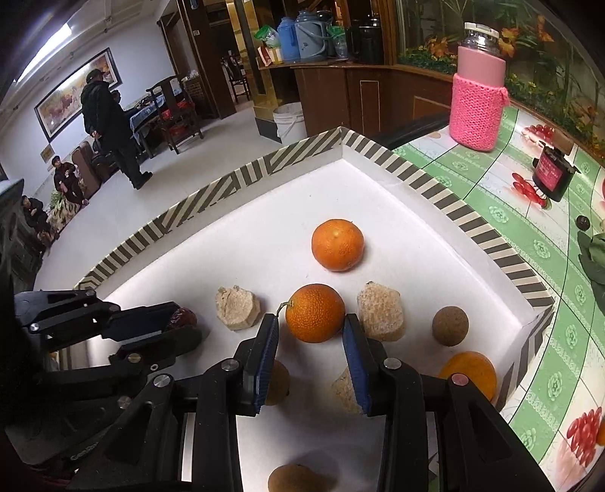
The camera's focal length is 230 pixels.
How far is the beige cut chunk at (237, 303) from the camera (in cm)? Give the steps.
Real span ≈ 2.5 cm
Edges: (236, 285), (240, 329)
Apparent span = √((240 - 236)² + (329 - 285)²) = 44 px
Depth = focal length · real span / apparent span = 230 · 2.5 / 44 = 13.1 cm
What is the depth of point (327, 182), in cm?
19.6
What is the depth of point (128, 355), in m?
0.08
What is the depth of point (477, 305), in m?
0.12
